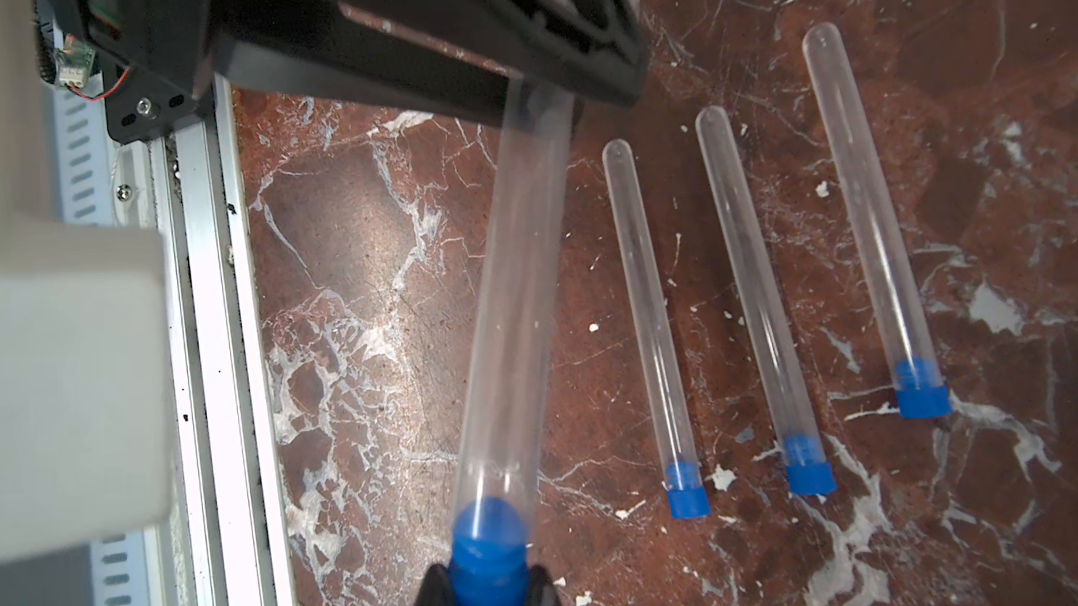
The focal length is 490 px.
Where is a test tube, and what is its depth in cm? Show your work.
Location: (921, 391)
Endpoints: (823, 23), (928, 417)
Size in pixels = √((928 - 823)² + (417 - 23)²) = 408 px
Physical size ≈ 15.9 cm
Depth = focal length × physical size / size in pixels = 490 × 15.9 / 408 = 19.1 cm
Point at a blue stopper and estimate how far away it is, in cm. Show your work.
Location: (486, 546)
Endpoints: (450, 578), (527, 578)
Size in pixels = 527 - 450 = 77 px
Physical size ≈ 1.4 cm
Depth = focal length × physical size / size in pixels = 490 × 1.4 / 77 = 8.9 cm
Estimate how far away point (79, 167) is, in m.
0.317
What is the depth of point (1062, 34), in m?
0.201
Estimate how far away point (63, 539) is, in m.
0.047
